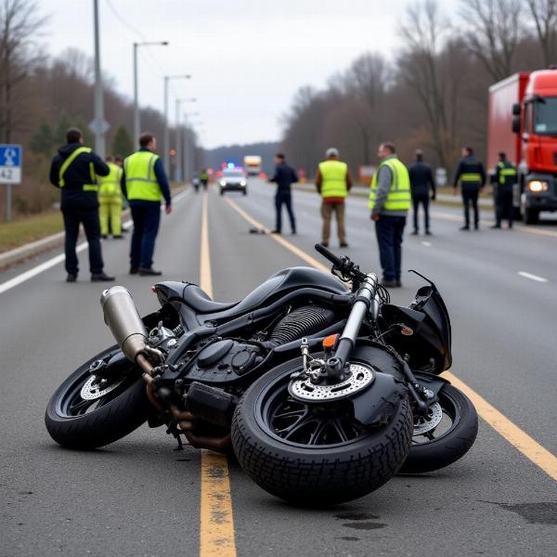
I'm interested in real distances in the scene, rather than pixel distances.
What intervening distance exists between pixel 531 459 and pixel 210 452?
5.28 feet

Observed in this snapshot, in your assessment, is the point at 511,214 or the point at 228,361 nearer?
the point at 228,361

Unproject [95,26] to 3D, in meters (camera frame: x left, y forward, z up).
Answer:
(5.49, 38.94, 7.55)

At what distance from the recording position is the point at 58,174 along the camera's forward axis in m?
17.3

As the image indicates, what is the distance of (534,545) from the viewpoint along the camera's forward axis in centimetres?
491

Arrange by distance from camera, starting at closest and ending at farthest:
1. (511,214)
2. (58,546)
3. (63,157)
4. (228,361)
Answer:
(58,546) → (228,361) → (63,157) → (511,214)

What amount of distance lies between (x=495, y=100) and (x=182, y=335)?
107ft

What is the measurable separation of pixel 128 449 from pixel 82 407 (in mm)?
356

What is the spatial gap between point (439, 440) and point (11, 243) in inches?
741

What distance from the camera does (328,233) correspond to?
82.1ft

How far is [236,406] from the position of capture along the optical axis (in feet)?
18.9

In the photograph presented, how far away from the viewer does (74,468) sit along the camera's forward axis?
249 inches

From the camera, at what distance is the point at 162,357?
20.6 feet

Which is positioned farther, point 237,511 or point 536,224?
point 536,224

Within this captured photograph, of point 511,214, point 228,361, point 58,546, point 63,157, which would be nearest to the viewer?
point 58,546

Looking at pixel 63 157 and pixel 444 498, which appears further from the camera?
pixel 63 157

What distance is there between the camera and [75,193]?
56.9 ft

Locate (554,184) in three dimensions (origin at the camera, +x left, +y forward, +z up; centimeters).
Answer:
(-649, 3052, 221)

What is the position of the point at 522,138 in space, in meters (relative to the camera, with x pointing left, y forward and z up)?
(-5.84, 31.14, 3.35)

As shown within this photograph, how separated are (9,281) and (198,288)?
11286mm

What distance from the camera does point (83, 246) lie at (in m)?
25.8

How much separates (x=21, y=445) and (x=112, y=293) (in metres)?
0.93

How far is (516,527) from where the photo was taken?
5.17m
